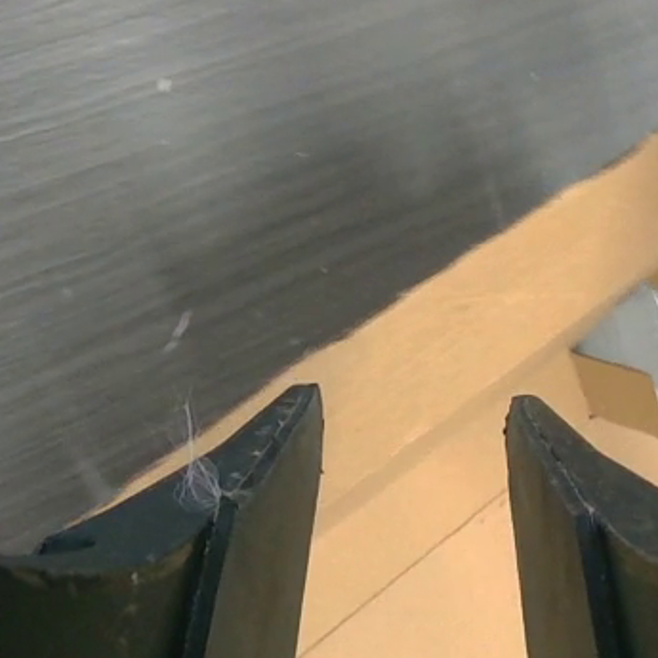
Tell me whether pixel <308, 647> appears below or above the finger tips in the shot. Below.
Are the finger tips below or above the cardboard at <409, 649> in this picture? Above.
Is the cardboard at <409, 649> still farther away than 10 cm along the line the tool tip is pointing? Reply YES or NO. NO.
